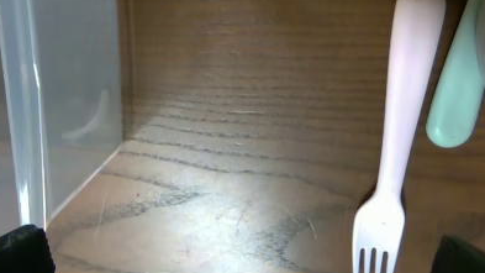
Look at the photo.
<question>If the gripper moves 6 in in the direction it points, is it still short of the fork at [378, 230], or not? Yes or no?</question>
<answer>No.</answer>
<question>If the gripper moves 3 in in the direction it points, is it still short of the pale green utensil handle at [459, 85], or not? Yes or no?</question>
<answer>Yes.</answer>
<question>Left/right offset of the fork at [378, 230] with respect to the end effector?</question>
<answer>2.9 in right.</answer>
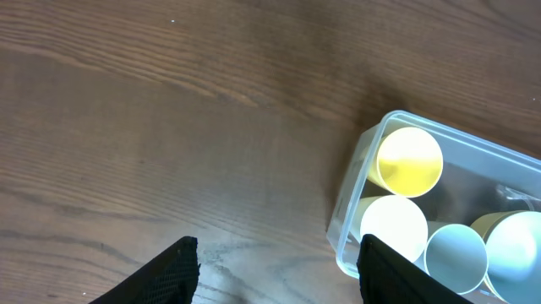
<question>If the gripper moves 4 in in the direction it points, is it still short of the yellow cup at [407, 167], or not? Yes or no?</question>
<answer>Yes.</answer>
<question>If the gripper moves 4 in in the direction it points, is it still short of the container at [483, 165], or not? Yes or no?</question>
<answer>Yes.</answer>
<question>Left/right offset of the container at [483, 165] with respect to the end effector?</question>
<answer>10.8 in right.</answer>
